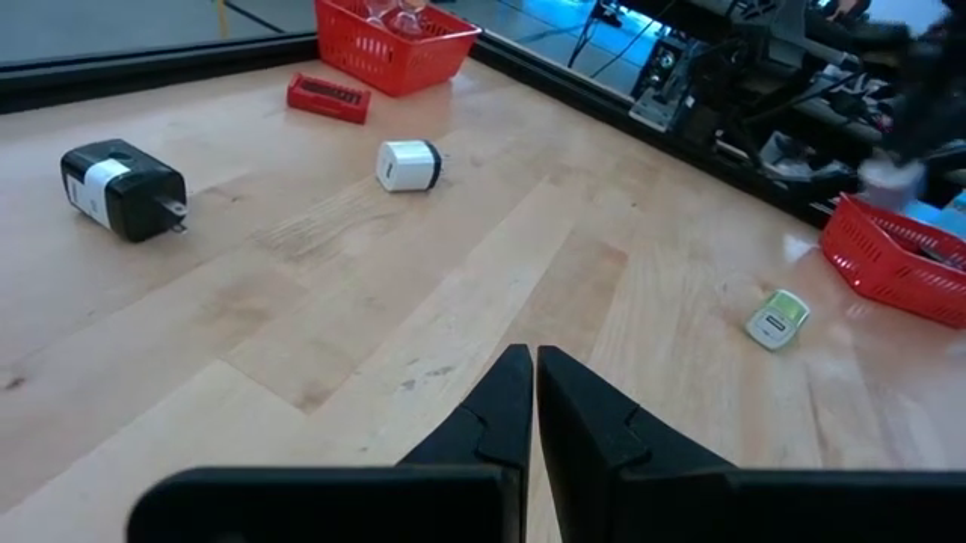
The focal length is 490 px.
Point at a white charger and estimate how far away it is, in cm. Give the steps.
Location: (411, 159)
Edge pixels: (376, 165), (441, 165)
Apparent size = 441 - 376 = 65 px
Real size: about 4.4 cm
Depth = focal length * real size / apparent size = 490 * 4.4 / 65 = 33.2 cm
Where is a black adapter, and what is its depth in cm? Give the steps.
Location: (123, 186)
Edge pixels: (103, 225), (146, 154)
Apparent size = sqrt((146 - 103)^2 + (225 - 154)^2) = 83 px
Real size: about 3.8 cm
Depth = focal length * real size / apparent size = 490 * 3.8 / 83 = 22.4 cm
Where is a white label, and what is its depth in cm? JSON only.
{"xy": [85, 193], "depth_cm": 21.8}
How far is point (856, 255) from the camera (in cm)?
46.4
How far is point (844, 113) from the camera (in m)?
0.835
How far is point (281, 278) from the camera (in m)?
0.244
